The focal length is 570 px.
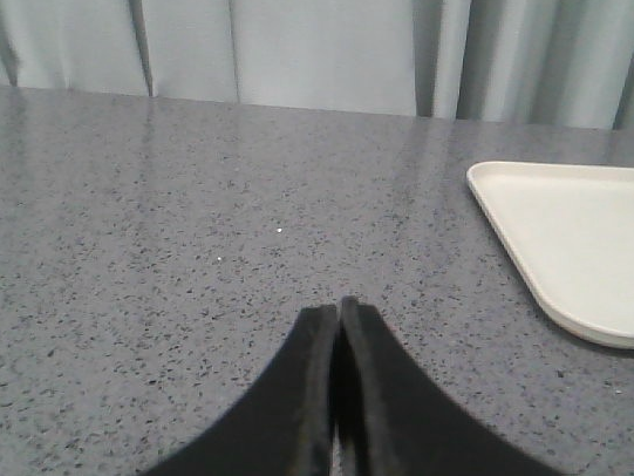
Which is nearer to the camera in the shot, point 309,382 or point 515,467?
point 515,467

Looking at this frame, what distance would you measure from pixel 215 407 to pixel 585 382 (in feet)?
0.517

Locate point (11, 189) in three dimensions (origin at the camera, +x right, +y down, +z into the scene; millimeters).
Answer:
(-200, -32, 385)

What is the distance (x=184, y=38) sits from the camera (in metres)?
0.560

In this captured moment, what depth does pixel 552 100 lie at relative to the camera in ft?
2.029

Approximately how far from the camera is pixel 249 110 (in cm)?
57.5

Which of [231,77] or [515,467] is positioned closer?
[515,467]

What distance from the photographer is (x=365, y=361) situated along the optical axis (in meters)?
0.093

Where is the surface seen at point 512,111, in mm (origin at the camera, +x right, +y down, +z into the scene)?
(213, -137, 614)

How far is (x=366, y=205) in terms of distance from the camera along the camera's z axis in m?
0.395

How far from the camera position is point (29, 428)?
0.708 ft

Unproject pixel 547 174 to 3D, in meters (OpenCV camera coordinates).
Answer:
(0.183, -0.051, 0.449)

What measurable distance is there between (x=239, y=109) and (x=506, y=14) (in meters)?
0.284

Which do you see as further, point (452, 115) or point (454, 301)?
point (452, 115)

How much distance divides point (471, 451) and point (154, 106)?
1.805 feet

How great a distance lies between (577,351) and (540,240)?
0.106m

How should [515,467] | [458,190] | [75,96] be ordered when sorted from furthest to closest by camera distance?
1. [75,96]
2. [458,190]
3. [515,467]

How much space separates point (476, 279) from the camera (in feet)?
1.049

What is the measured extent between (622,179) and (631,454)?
0.293 metres

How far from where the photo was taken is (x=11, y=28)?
562 mm

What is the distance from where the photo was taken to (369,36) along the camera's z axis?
0.561 metres

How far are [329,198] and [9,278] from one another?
0.656 ft

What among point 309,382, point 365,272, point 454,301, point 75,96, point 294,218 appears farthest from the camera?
point 75,96
